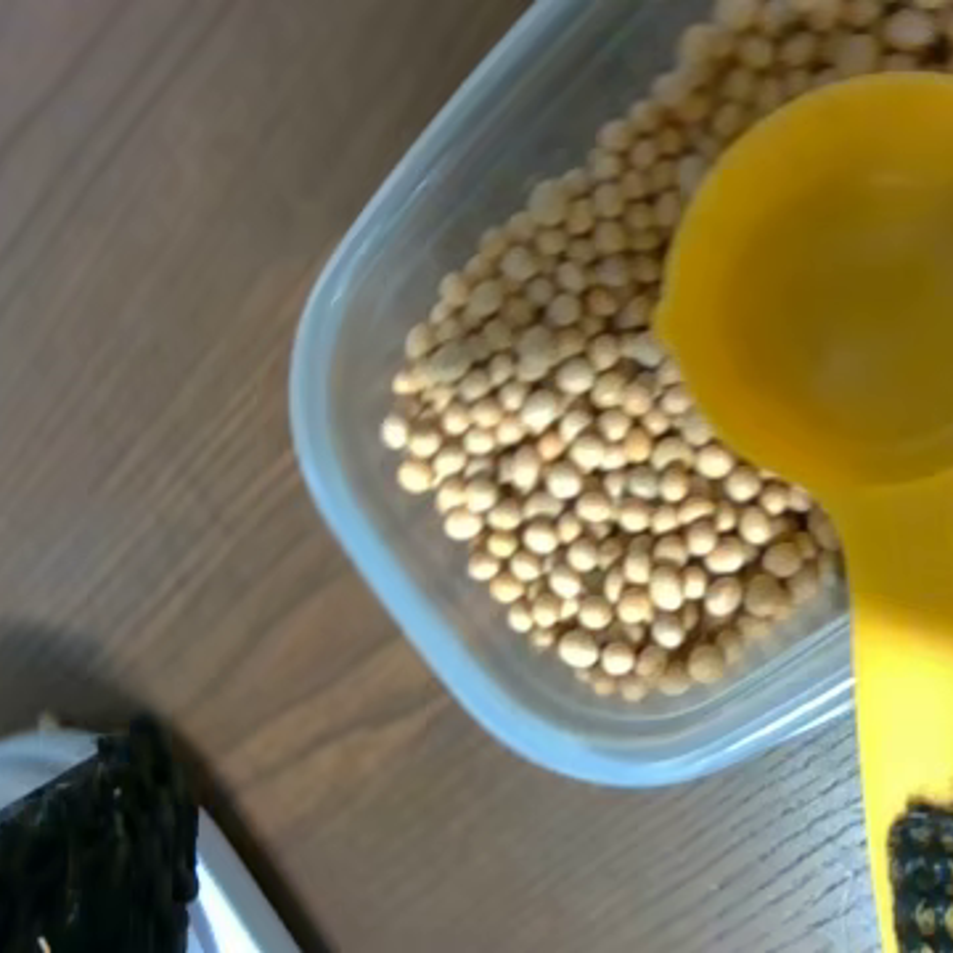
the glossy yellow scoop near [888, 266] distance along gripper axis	72 millimeters
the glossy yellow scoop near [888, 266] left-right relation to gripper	right
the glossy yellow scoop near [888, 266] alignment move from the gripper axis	right 50 millimeters and up 43 millimeters
